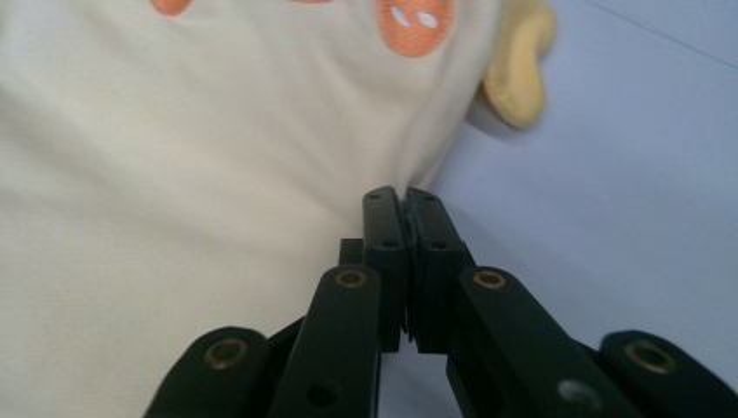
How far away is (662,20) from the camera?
16.5 centimetres

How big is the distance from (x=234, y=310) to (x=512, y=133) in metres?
0.130

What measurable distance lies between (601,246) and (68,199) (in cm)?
23.0

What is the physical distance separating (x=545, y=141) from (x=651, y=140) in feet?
0.138

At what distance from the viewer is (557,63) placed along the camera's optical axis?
166mm

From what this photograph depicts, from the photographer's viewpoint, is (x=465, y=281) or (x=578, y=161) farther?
(x=578, y=161)

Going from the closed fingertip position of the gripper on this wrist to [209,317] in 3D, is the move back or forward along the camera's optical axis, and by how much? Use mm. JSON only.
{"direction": "forward", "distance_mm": 28}

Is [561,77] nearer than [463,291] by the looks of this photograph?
No

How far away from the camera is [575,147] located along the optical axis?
15.4cm

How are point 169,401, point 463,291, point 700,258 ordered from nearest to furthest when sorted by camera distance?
point 169,401 → point 463,291 → point 700,258

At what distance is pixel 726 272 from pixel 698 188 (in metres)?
0.032

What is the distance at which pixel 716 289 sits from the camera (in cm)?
13.3

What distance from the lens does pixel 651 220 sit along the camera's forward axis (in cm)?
14.2

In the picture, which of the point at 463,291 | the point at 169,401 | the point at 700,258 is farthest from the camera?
the point at 700,258

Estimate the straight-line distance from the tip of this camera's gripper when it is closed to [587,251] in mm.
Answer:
80

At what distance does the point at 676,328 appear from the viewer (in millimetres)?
132

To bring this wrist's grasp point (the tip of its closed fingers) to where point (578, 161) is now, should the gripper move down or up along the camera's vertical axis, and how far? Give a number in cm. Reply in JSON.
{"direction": "up", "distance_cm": 2.6}

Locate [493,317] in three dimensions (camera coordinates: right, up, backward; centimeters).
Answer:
(2.1, -1.8, -6.3)

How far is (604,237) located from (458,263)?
96 mm

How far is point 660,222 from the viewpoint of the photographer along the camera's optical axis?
0.142 metres

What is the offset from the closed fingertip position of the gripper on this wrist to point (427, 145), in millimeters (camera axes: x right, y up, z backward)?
(12, 29, -21)

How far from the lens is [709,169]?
0.144 meters

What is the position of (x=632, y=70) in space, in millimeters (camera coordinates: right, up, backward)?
(114, 60, -162)

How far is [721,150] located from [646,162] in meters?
0.027

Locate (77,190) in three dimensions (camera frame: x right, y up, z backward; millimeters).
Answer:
(-135, 8, -174)

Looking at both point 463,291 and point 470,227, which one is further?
point 470,227

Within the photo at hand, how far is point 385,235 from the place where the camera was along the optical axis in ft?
0.277
